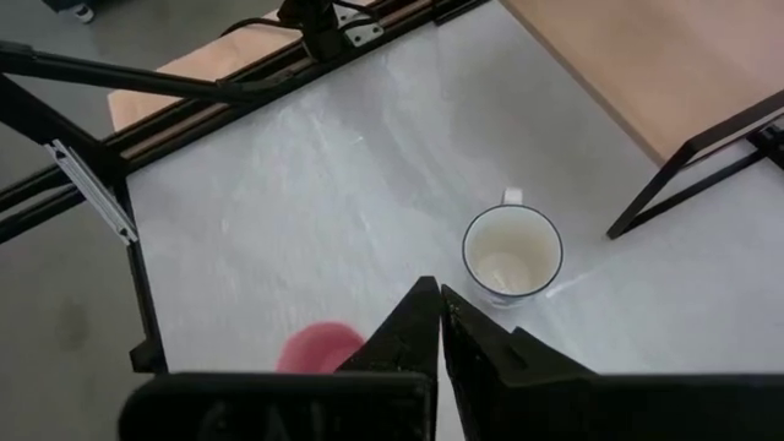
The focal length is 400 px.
- If air were blown at the white mug from the photo's middle outward, which way would the white mug be pushed, right or left?
a: right
b: left
- a
- Suppose the white mug gets flicked horizontally so it leaves the picture as soon as possible. Does it go left or right?
a: left
b: right
- b
- Suppose two copies of the wooden board at column 676, row 60 slid sideways at the same speed in opposite directions. Which way, right or left, is the one that exits the photo last going?
a: left
b: right
- a
